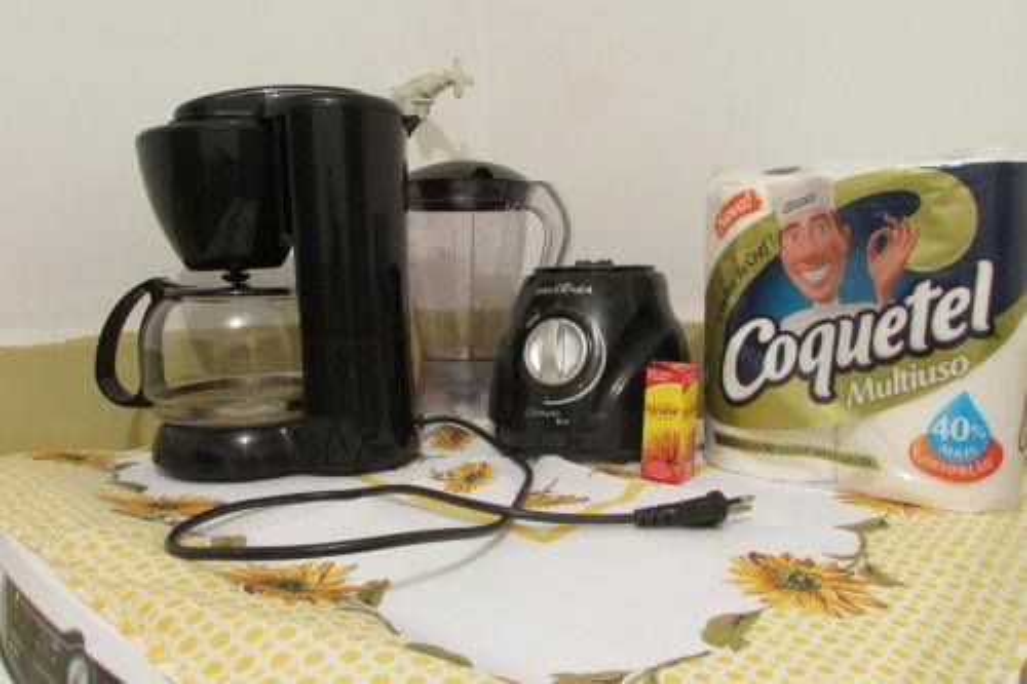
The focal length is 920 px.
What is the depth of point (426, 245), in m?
0.913
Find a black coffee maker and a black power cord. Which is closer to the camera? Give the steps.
Black coffee maker: pixel (339, 255), depth: about 67.4 cm
Black power cord: pixel (506, 514), depth: about 58.9 cm
Comparison: 58.9 < 67.4
Closer to the camera: black power cord
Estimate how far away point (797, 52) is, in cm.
83.0
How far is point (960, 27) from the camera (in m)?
0.746
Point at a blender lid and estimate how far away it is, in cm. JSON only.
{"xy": [467, 187], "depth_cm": 84.9}
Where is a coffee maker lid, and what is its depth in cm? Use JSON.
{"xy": [265, 101], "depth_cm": 67.0}
